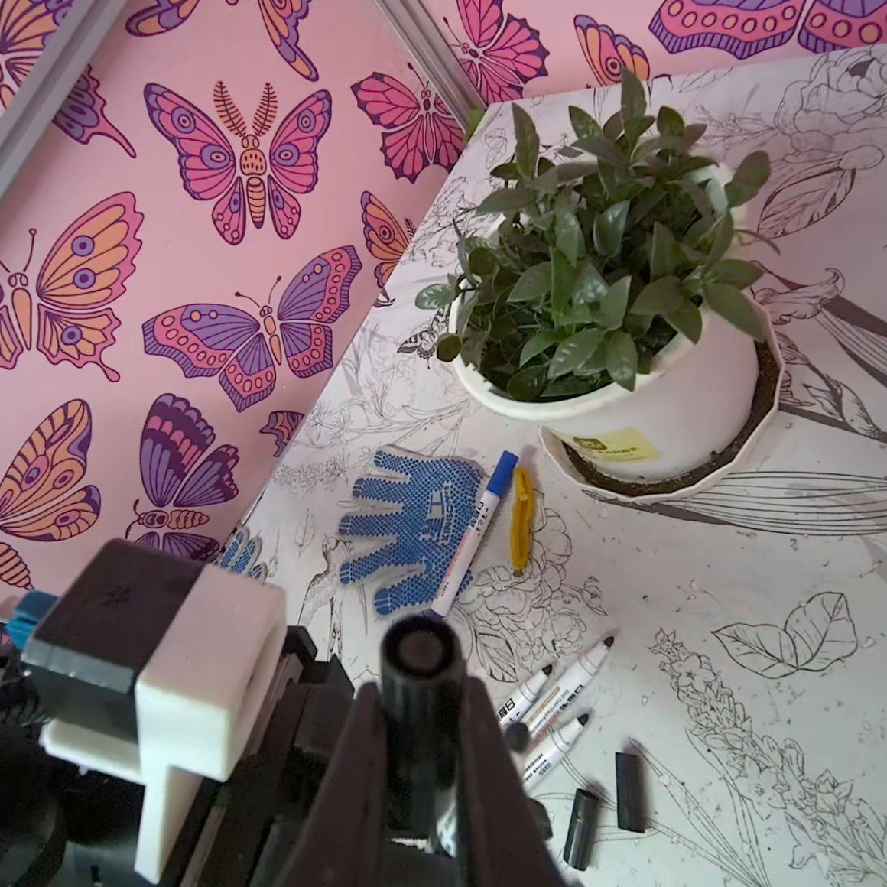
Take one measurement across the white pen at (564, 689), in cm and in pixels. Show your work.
Physical span: about 7.8 cm
Endpoints: (529, 731), (611, 635)
Span in the image = sqrt((611 - 529)^2 + (731 - 635)^2) = 126 px
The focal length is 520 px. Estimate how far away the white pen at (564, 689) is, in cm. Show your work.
Depth = focal length * physical span / span in the image = 520 * 7.8 / 126 = 32.2 cm
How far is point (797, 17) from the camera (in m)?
0.409
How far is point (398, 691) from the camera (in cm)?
7.7
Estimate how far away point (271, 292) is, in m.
0.681
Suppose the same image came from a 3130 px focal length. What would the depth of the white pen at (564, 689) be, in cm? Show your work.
Depth = focal length * physical span / span in the image = 3130 * 7.8 / 126 = 193.8 cm
